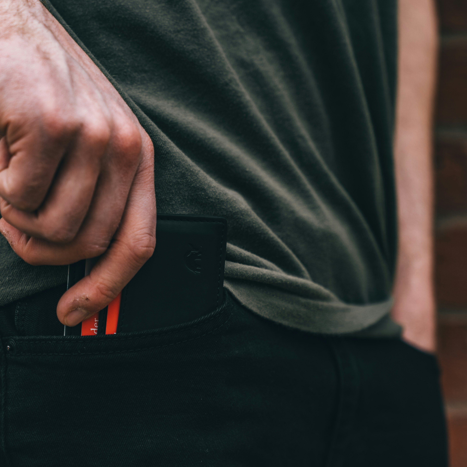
the black leather wallet located at (172, 275) → point (63, 342) length: 54 mm
depth reading for the black leather wallet: 285 mm
point (107, 340) distance from lens: 274 mm
camera-to-point (175, 161) distance: 300 mm
point (63, 342) camera range: 271 mm
